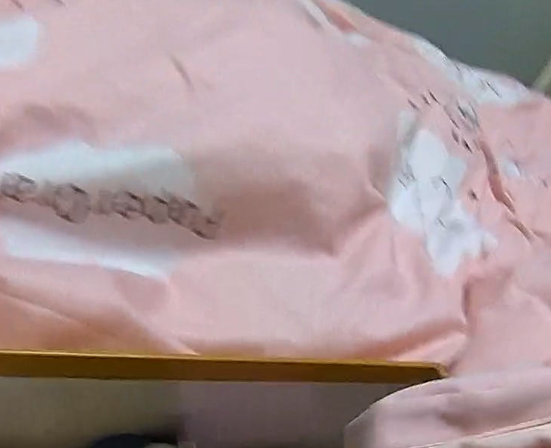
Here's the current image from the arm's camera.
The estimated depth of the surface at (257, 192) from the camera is 0.382 meters.
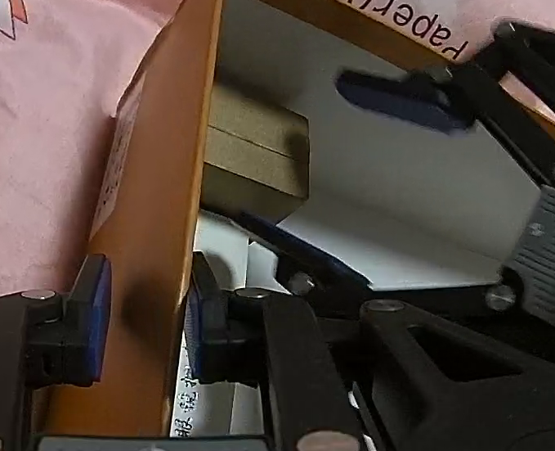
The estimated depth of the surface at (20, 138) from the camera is 0.225 meters.
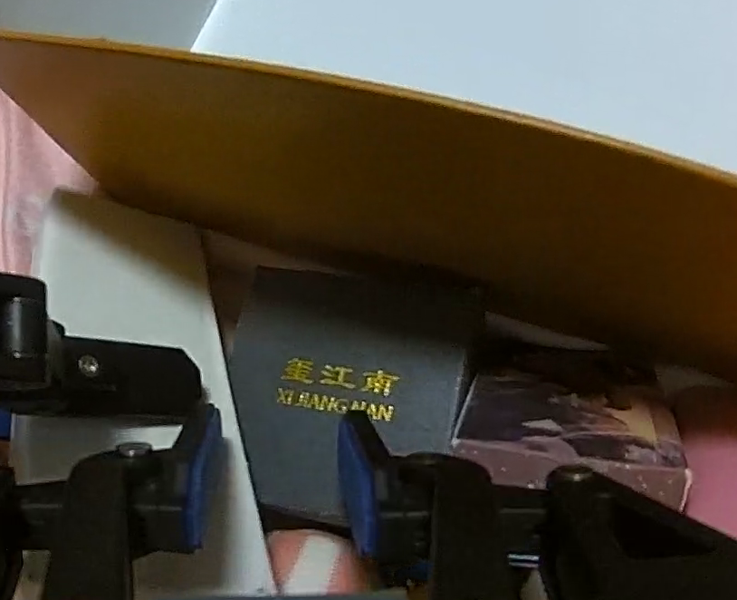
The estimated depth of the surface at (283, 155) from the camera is 0.164 meters.
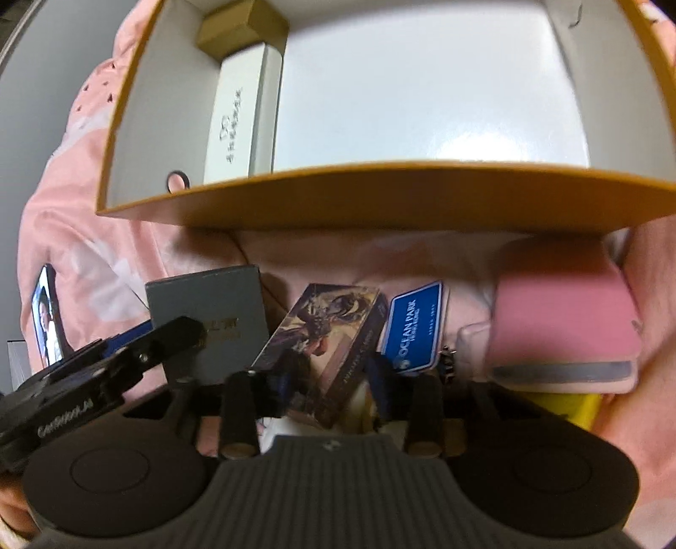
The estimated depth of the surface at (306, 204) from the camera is 0.137 meters.
